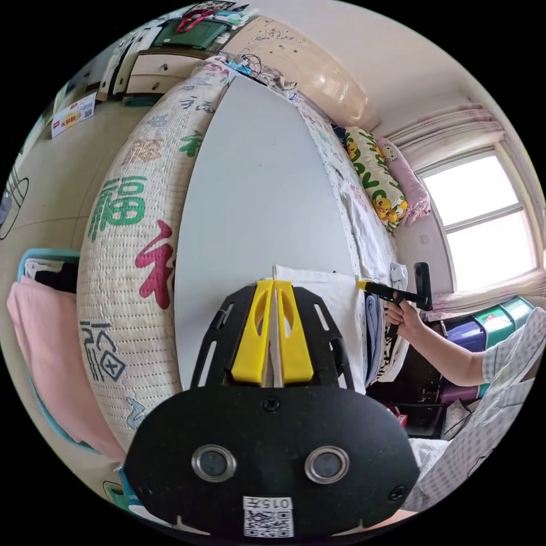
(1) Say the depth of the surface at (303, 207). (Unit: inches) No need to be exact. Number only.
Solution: 16
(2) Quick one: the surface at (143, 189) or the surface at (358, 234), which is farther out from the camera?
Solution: surface at (358, 234)
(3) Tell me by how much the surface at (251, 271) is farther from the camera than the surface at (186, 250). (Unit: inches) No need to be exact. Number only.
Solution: 2
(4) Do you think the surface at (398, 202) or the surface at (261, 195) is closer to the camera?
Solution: surface at (261, 195)
